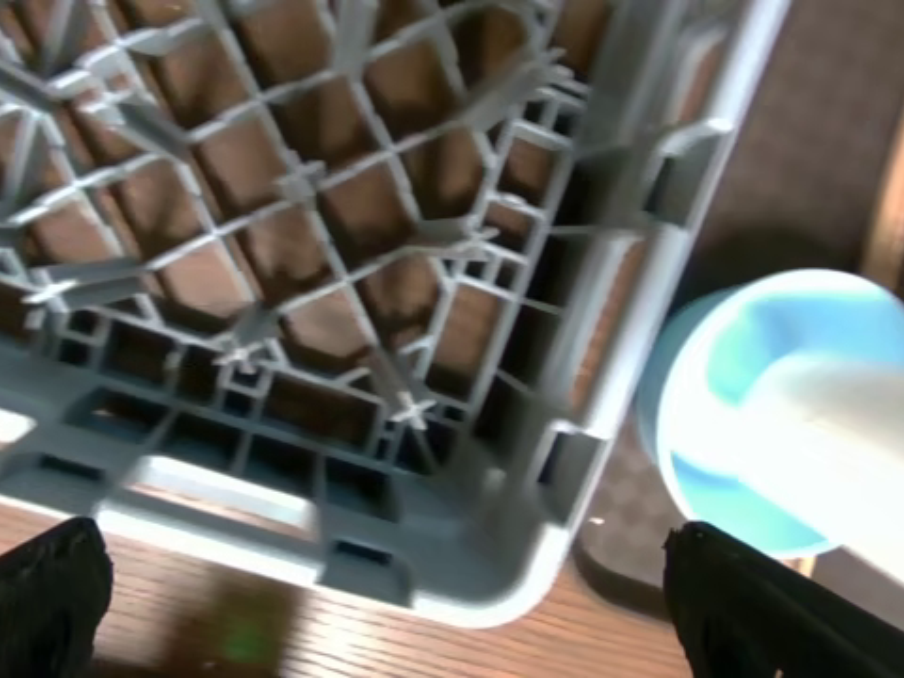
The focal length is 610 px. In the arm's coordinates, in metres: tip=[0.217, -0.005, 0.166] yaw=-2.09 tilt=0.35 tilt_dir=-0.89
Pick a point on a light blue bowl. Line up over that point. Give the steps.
Light blue bowl: at (825, 313)
Spot straight below the gripper: (325, 364)
Offset right in the image ≈ 0.210 m
Offset up in the image ≈ 0.026 m
Image right, in the arm's axes = (cos(yaw), sin(yaw)) = (cos(-2.09), sin(-2.09)) = (-0.496, -0.868)
Image up, in the arm's axes = (-sin(yaw), cos(yaw)) = (0.868, -0.496)
Move = offset right × image right + offset up × image up = 0.210 × (-0.496, -0.868) + 0.026 × (0.868, -0.496) = (-0.082, -0.195) m
New position = tip + move = (0.217, -0.005) + (-0.082, -0.195) = (0.135, -0.200) m
Distance to move = √((-0.082)² + (-0.195)²) = 0.212 m
Already lined up (within 0.02 m)? 0.212 ≥ 0.02, so no
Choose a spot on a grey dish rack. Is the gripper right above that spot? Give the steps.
Grey dish rack: at (417, 511)
Spot straight below the gripper: (325, 364)
Offset right in the image ≈ 0.034 m
Offset up in the image ≈ -0.049 m
Image right, in the arm's axes = (cos(yaw), sin(yaw)) = (cos(-2.09), sin(-2.09)) = (-0.496, -0.868)
Image up, in the arm's axes = (-sin(yaw), cos(yaw)) = (0.868, -0.496)
Move = offset right × image right + offset up × image up = 0.034 × (-0.496, -0.868) + (-0.049) × (0.868, -0.496) = (-0.059, -0.005) m
New position = tip + move = (0.217, -0.005) + (-0.059, -0.005) = (0.158, -0.010) m
Distance to move = √((-0.059)² + (-0.005)²) = 0.059 m
Lined up (within 0.02 m)? 0.059 ≥ 0.02, so no
